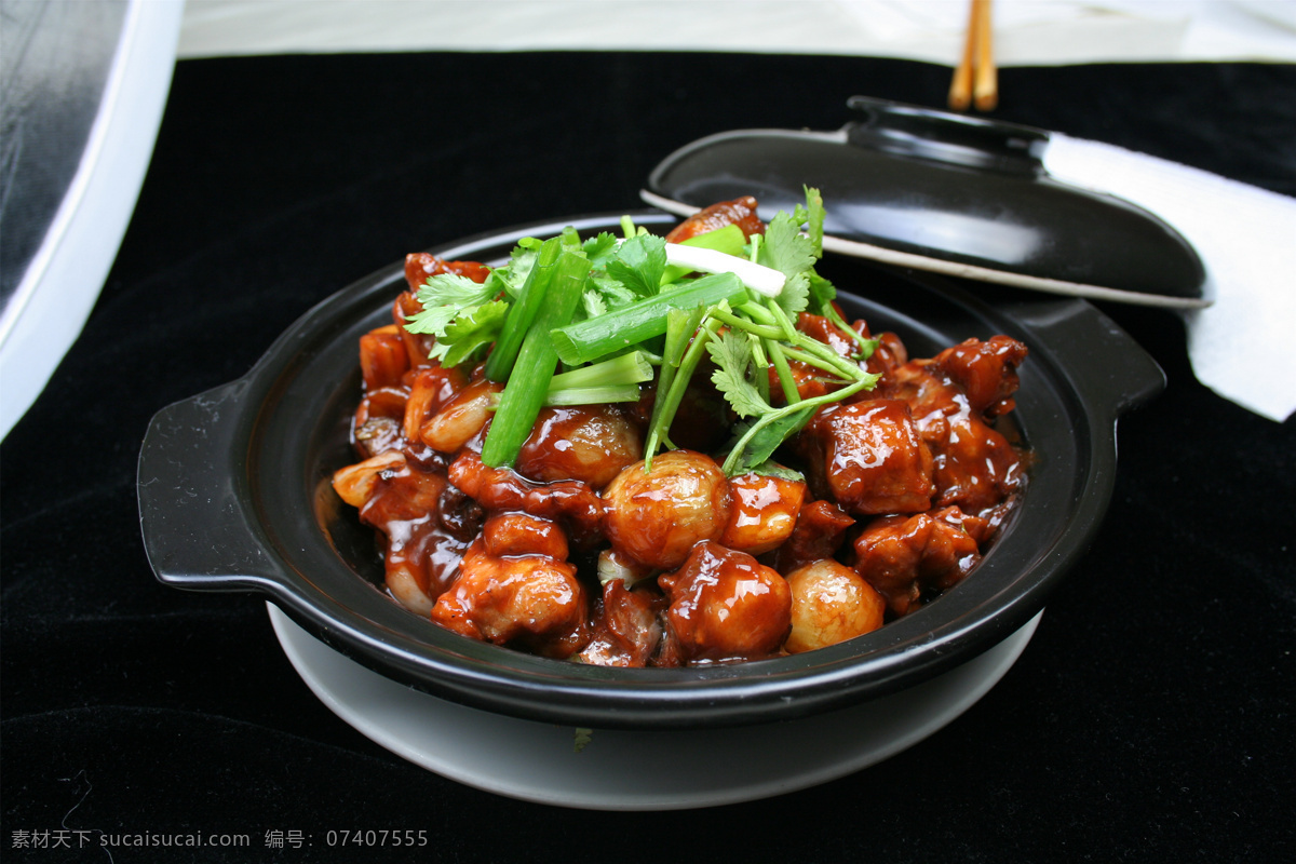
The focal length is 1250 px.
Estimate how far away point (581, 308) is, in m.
0.34
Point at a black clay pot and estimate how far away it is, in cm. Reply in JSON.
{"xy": [333, 569], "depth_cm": 32.9}
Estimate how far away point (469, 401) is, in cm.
34.8
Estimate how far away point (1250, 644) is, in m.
0.40
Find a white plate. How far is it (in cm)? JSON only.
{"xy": [635, 754], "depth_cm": 32.4}
